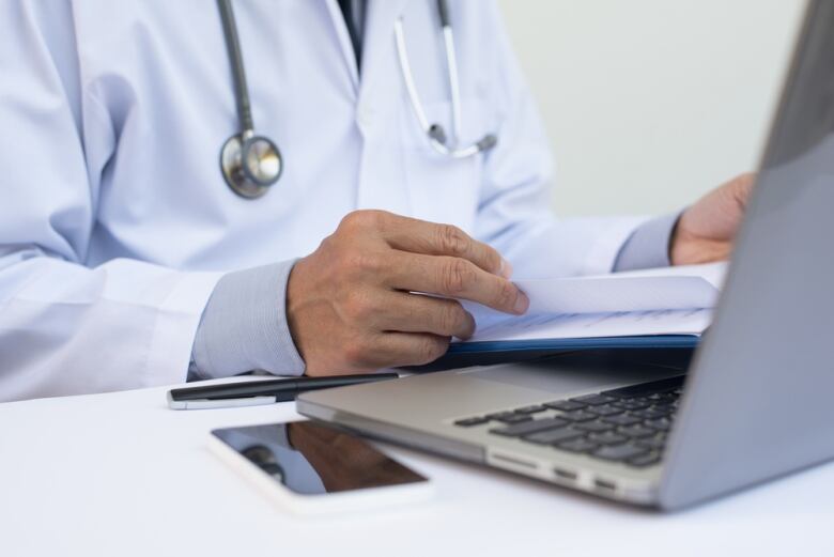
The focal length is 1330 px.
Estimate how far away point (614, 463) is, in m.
0.610
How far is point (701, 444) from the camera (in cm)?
57.4
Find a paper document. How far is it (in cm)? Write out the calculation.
Location: (609, 306)
Edges: (477, 323), (719, 291)
Span in the image = √((719 - 477)² + (323 - 291)²) = 244 px
Physical span ≈ 15.3 cm
Distance from the camera = focal length × physical span / span in the image = 1330 × 15.3 / 244 = 83.4 cm
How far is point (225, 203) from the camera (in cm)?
125.0
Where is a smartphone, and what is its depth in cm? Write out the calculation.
Location: (318, 466)
Edges: (211, 443), (429, 494)
Span in the image = √((429 - 211)² + (494 - 443)²) = 224 px
Physical span ≈ 11.1 cm
Distance from the camera = focal length × physical span / span in the image = 1330 × 11.1 / 224 = 65.9 cm
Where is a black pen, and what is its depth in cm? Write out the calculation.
Location: (262, 390)
Edges: (168, 401), (397, 375)
Span in the image = √((397 - 168)² + (401 - 375)²) = 230 px
Physical span ≈ 14.7 cm
Distance from the camera = focal length × physical span / span in the image = 1330 × 14.7 / 230 = 85.0 cm
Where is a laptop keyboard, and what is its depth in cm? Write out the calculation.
Location: (596, 422)
Edges: (457, 424), (673, 418)
Span in the image = √((673 - 457)² + (424 - 418)²) = 216 px
Physical span ≈ 10.9 cm
Distance from the camera = focal length × physical span / span in the image = 1330 × 10.9 / 216 = 67.1 cm
